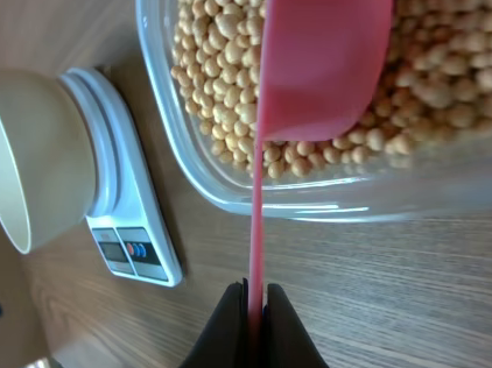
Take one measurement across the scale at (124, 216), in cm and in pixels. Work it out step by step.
True span ≈ 21.4 cm
Edge pixels: (76, 67), (145, 281)
Apparent span = √((145 − 76)² + (281 − 67)²) = 225 px
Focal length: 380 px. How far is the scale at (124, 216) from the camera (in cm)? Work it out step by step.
Depth = focal length × true span ÷ apparent span = 380 × 21.4 ÷ 225 = 36.1 cm
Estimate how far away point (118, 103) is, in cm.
32.5
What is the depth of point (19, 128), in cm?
26.7
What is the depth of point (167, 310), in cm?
39.0
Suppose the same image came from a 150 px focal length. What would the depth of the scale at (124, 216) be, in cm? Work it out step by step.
Depth = focal length × true span ÷ apparent span = 150 × 21.4 ÷ 225 = 14.3 cm
